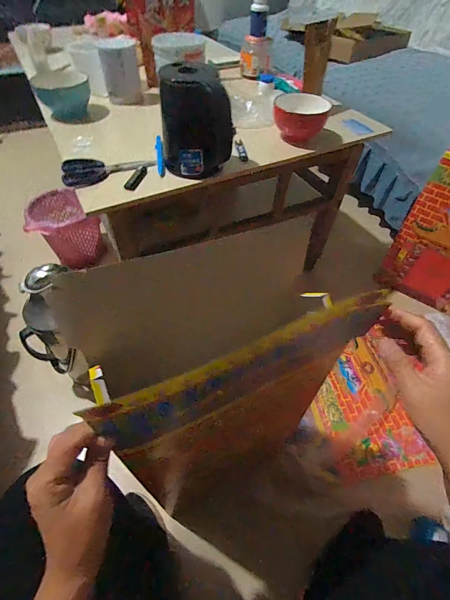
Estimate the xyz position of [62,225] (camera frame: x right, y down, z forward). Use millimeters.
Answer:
(-558, -257, 1049)

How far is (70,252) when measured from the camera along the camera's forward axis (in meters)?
1.126

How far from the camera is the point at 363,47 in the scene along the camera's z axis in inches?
57.15

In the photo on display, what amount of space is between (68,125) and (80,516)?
35.40 inches

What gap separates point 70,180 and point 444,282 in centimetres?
115.2

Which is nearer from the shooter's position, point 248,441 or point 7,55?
point 248,441

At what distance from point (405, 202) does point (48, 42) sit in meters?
1.494

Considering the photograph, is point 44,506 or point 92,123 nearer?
point 44,506

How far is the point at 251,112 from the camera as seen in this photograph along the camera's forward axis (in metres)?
0.792

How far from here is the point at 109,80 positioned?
84.1 cm

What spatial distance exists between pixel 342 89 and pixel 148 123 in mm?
920

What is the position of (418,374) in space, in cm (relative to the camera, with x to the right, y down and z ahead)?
(19.4, 7.5, 30.6)

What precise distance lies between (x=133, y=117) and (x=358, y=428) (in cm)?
108.3

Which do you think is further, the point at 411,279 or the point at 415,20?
the point at 415,20

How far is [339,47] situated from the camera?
144.7 cm

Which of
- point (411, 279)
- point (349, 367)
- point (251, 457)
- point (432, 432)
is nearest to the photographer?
point (432, 432)

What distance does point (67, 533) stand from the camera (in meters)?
0.259

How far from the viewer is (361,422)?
846 mm

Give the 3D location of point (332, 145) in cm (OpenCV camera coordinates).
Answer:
(26.6, -38.3, 75.6)

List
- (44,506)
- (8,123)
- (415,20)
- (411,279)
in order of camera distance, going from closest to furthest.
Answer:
(44,506) < (411,279) < (415,20) < (8,123)

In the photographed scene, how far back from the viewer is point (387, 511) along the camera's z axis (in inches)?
29.53

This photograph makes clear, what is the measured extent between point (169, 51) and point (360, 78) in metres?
0.985

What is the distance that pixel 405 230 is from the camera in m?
1.016
